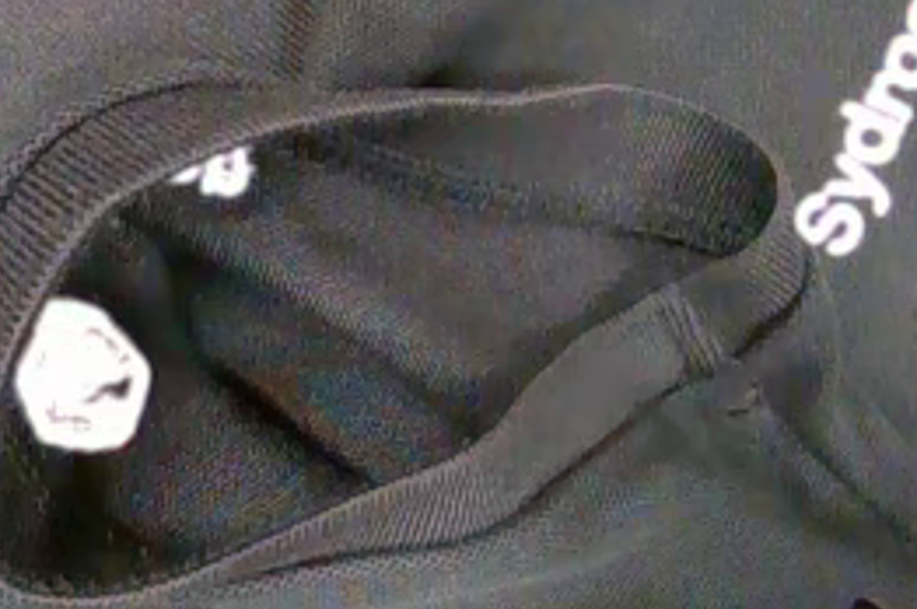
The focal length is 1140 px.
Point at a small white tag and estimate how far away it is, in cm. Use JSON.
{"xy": [82, 369], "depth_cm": 13.6}
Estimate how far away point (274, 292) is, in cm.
15.2
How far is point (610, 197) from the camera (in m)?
0.17
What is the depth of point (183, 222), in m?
0.14
